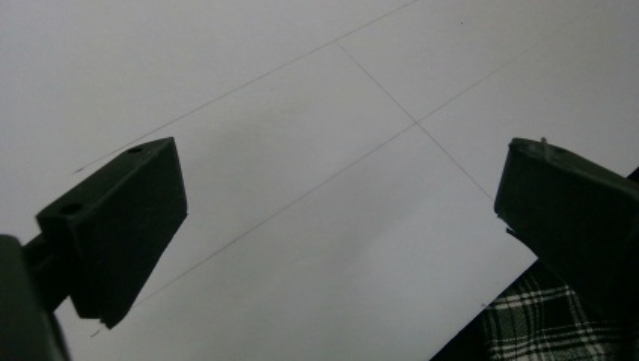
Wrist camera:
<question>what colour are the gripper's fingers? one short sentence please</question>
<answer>the gripper's fingers are black.</answer>
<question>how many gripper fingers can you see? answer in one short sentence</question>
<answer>there are two gripper fingers.</answer>
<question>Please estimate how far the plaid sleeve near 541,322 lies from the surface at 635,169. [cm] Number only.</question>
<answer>11.7</answer>
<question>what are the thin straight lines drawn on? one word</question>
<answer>paper</answer>
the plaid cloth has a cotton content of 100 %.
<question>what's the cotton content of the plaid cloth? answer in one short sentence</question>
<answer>the plaid cloth has a cotton content of 100 %.</answer>
